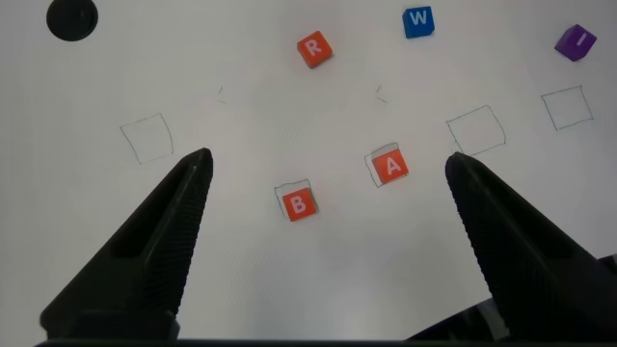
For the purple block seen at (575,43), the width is 1.4 inches.
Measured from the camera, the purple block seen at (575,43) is 14.3 inches away.
